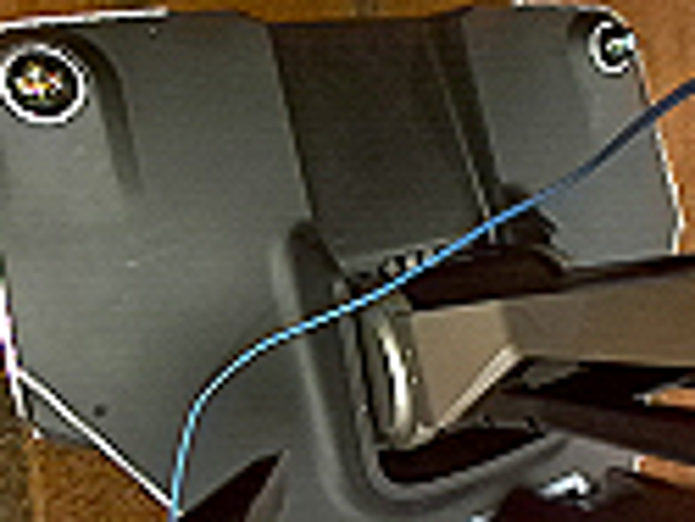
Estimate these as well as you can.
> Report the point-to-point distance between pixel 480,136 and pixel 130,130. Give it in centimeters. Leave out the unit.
31.0
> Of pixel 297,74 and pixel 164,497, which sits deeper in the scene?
pixel 297,74
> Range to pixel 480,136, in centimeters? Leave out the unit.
48.6
